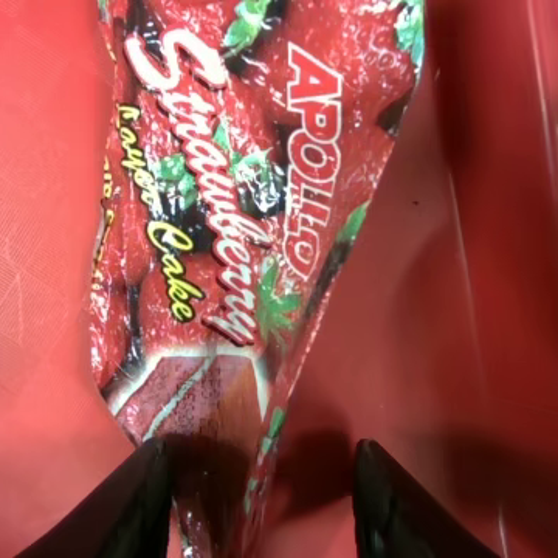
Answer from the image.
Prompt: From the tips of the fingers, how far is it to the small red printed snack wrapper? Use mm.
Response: It's 67 mm.

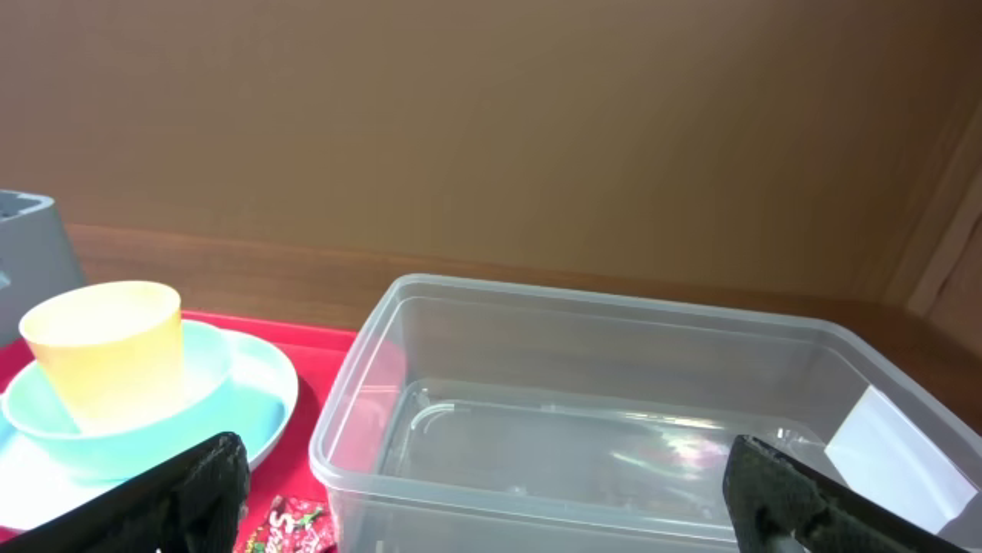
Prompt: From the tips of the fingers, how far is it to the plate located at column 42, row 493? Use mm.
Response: It's 322 mm.

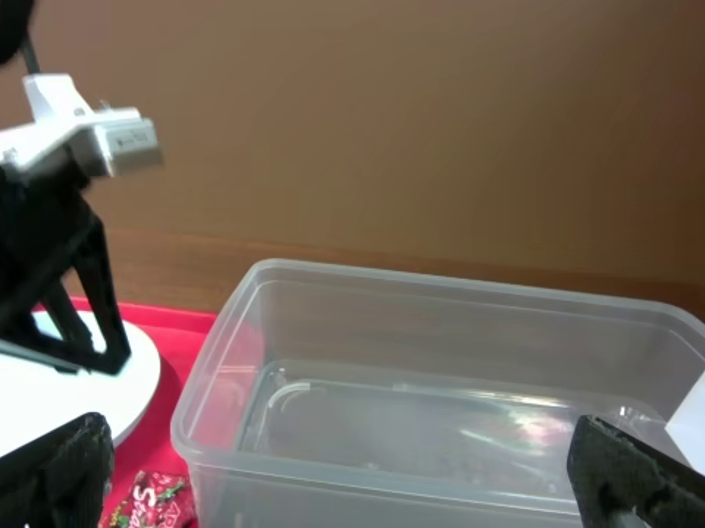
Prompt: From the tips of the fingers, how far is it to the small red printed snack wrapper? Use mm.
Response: It's 219 mm.

